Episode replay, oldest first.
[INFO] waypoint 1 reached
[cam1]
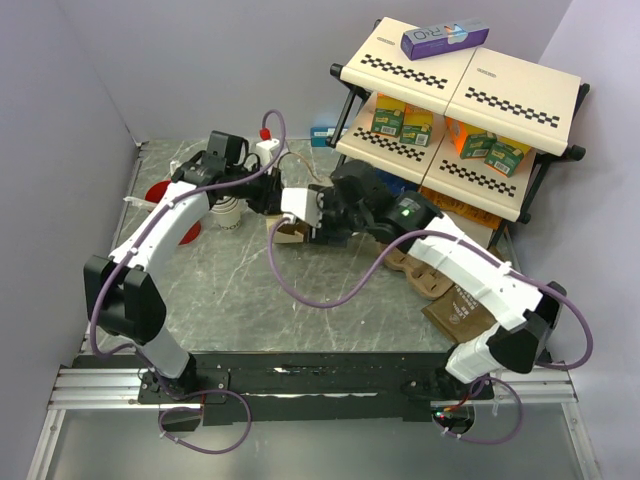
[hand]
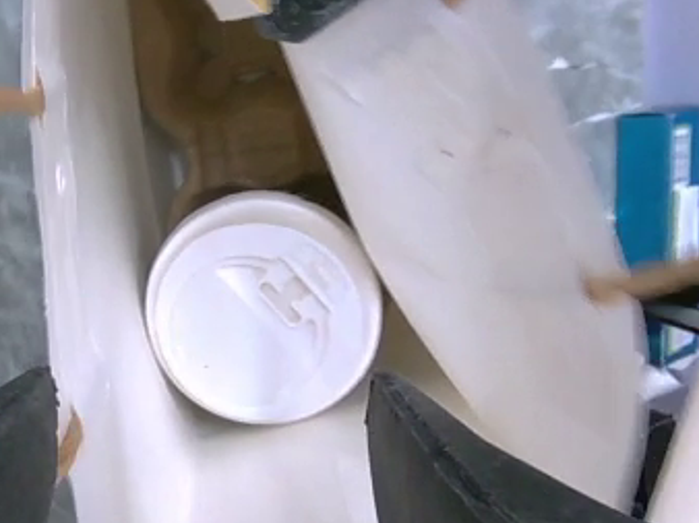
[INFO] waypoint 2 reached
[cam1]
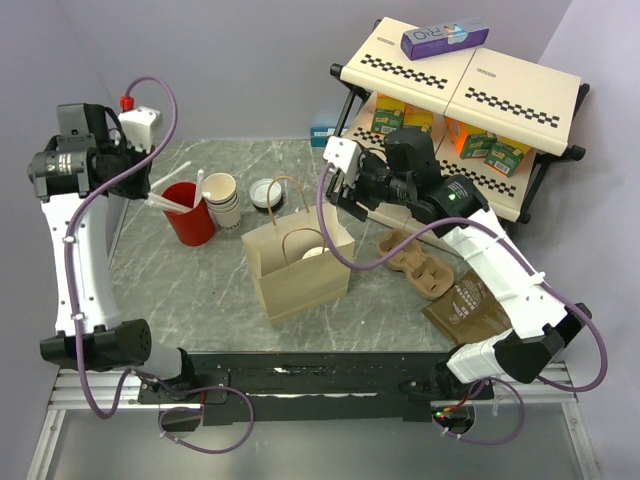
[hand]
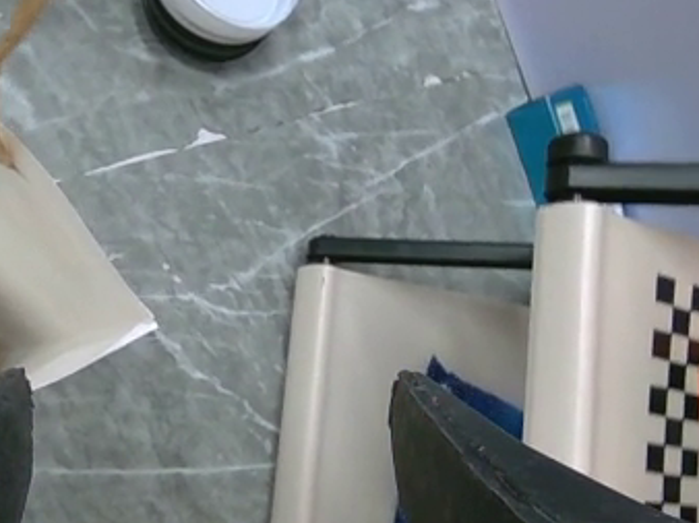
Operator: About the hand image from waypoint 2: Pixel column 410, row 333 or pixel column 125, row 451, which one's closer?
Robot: pixel column 125, row 451
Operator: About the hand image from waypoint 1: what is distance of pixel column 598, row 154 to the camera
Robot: 622 mm
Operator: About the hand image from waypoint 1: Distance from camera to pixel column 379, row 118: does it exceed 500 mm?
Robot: nope
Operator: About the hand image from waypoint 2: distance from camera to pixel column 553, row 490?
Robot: 93 mm
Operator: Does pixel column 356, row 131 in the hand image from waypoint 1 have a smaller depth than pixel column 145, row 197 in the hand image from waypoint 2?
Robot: yep
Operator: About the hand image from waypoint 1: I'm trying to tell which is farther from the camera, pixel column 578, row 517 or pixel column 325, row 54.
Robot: pixel column 325, row 54
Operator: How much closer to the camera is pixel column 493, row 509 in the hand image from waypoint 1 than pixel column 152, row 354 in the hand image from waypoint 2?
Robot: 399 mm
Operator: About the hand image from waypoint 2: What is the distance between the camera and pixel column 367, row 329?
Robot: 530 mm
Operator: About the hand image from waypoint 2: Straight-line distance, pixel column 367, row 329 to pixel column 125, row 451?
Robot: 171 mm
